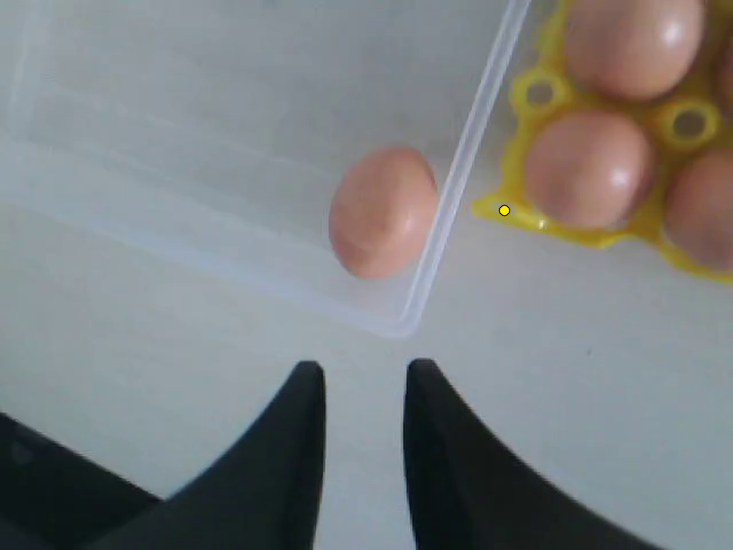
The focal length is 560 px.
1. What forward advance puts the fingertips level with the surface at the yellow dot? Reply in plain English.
Still 108 millimeters.
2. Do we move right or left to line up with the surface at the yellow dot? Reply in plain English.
Right.
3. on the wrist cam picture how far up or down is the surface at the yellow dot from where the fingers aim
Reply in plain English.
Looks like 11 millimeters up.
